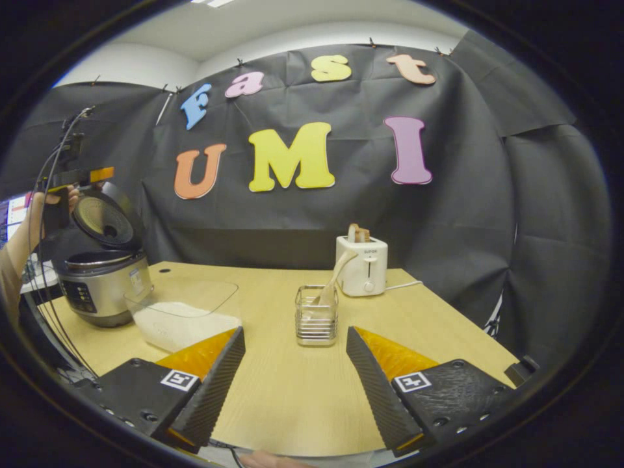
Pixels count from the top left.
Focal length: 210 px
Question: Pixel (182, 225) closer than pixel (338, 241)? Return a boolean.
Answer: false

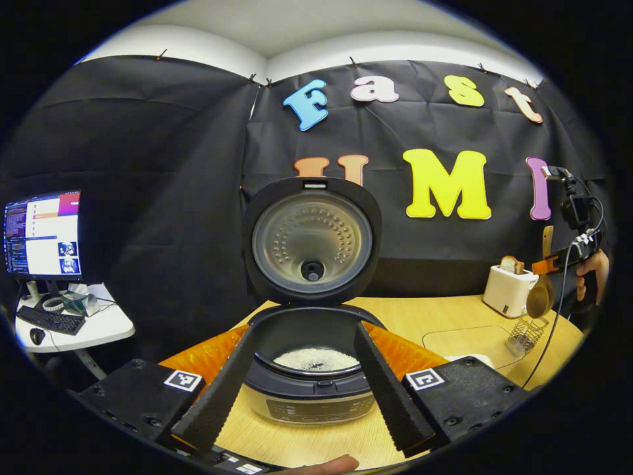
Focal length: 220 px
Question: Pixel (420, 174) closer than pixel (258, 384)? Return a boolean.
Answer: false

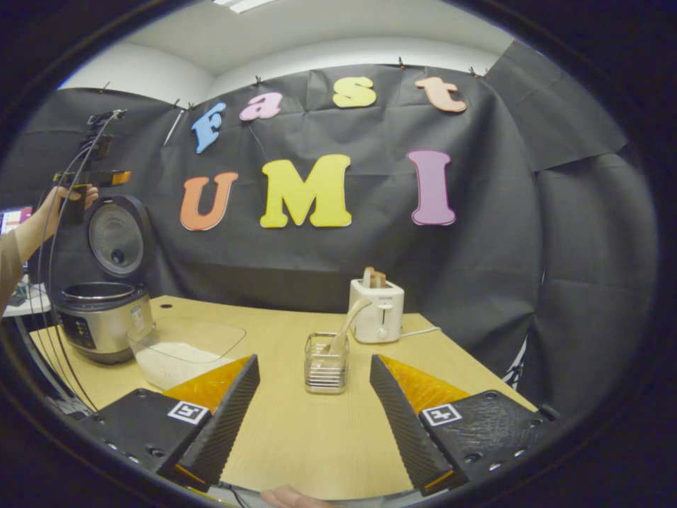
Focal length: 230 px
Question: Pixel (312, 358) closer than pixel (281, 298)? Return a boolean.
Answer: true

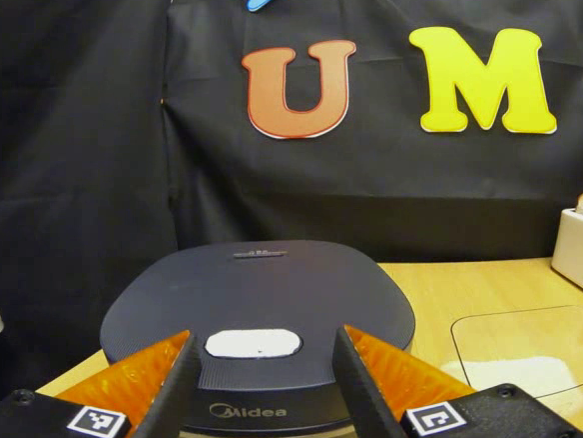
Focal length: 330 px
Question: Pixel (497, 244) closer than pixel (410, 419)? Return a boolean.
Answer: false

